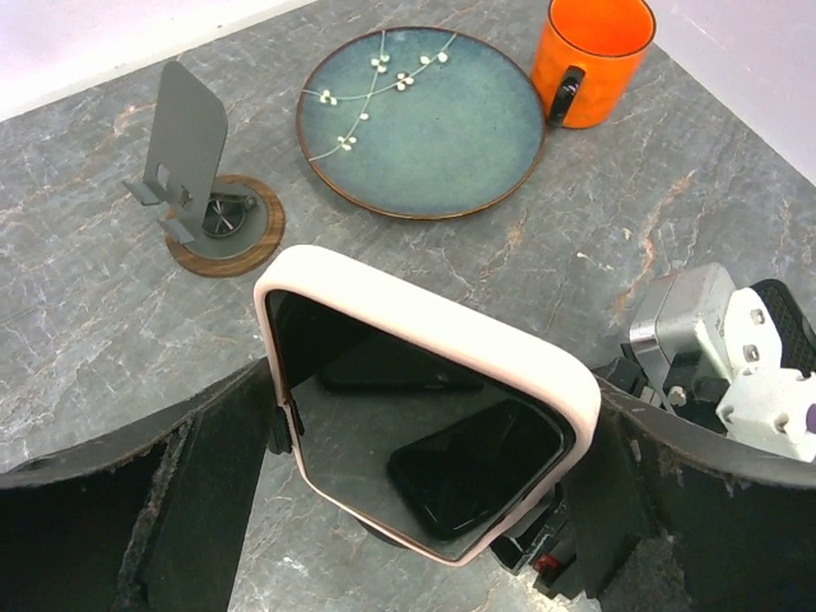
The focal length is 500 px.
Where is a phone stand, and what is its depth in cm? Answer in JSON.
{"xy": [222, 223], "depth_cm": 38.8}
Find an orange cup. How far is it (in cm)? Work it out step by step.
Location: (604, 26)
Edge pixels: (538, 47), (634, 71)
Span in the image = √((634 − 538)² + (71 − 47)²) = 99 px
Physical span ≈ 8.1 cm
Distance = focal length × physical span / span in the image = 500 × 8.1 / 99 = 40.9 cm
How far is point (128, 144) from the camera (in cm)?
43.0
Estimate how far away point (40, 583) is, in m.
0.061
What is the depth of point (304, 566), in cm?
31.2
